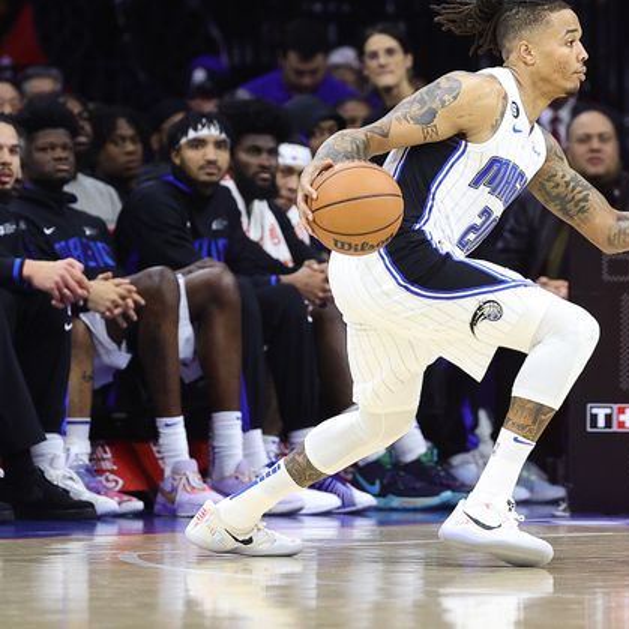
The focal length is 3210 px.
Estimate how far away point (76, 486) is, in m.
13.859
